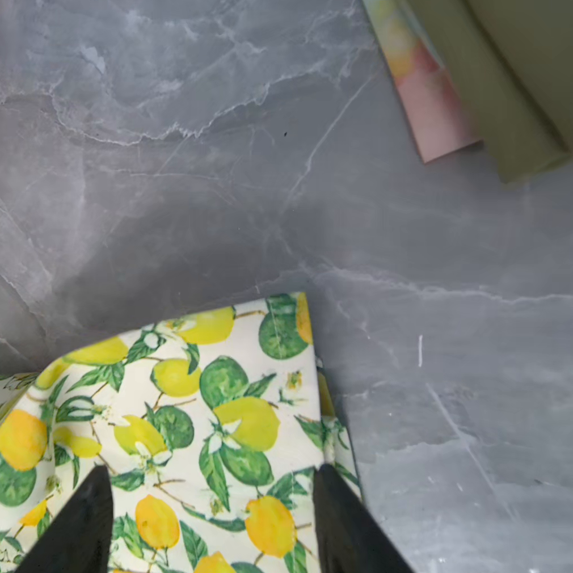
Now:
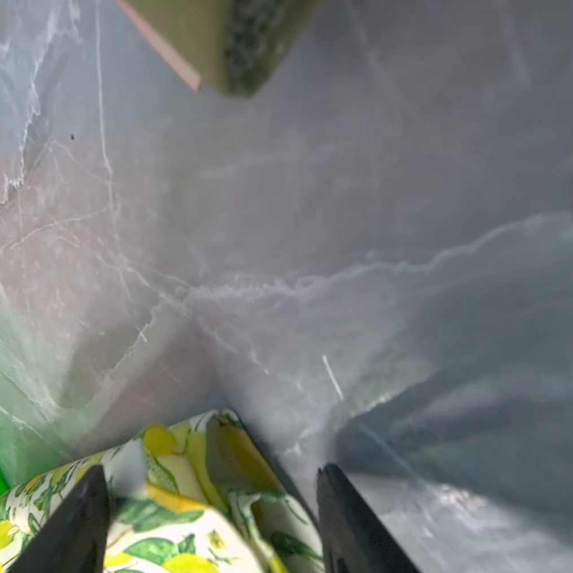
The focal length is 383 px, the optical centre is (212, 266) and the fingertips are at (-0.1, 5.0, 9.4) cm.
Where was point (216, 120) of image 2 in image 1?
[429, 183]
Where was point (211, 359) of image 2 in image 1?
[322, 319]
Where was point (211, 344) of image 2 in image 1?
[328, 309]
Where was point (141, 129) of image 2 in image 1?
[357, 160]
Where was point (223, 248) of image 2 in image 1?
[380, 251]
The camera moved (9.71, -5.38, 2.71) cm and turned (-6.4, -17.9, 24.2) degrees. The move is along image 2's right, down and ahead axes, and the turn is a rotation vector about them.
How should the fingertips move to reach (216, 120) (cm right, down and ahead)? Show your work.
In image 1: (429, 183)
Lens distortion: small
Corrected for the turn = (429, 183) rotated by (6.4, 17.9, -24.2) degrees = (554, -31)
Parallax in x = 554 - 216 = 338 px
Pixels from centre = 554 - 212 = 342 px
Depth = (focal length * move right - pixels from centre * move ahead) / parallax = (383 * 9.71 - 342 * 2.71) / 338 = (3718.93 - 926.82) / 338 = 2792.11 / 338 = 8.3 cm
Right of the camera = (x - centre x) * depth / focal length = (216 - 212) * 8.3 / 383 = 0.1 cm
Down from the camera = (y - centre y) * depth / focal length = (120 - 266) * 8.3 / 383 = -3.2 cm
From the fingertips = (right, down, depth) - fingertips = (0.1, -3.2, 8.3) - (-0.1, 5.0, 9.4) = (0.2, -8.2, -1.1) cm
Between the fingers? no
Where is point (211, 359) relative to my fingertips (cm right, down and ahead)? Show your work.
In image 1: (322, 319)
Lens distortion: small
Corrected for the turn = (322, 319) rotated by (6.4, 17.9, -24.2) degrees = (471, 197)
Parallax in x = 471 - 211 = 260 px
Pixels from centre = 471 - 212 = 259 px
Depth = (focal length * move right - pixels from centre * move ahead) / parallax = (383 * 9.71 - 259 * 2.71) / 260 = (3718.93 - 701.89) / 260 = 3017.04 / 260 = 11.6 cm
Right of the camera = (x - centre x) * depth / focal length = (211 - 212) * 11.6 / 383 = 0.0 cm
Down from the camera = (y - centre y) * depth / focal length = (359 - 266) * 11.6 / 383 = 2.8 cm
From the fingertips = (right, down, depth) - fingertips = (0.0, 2.8, 11.6) - (-0.1, 5.0, 9.4) = (0.1, -2.2, 2.2) cm
Between the fingers? no
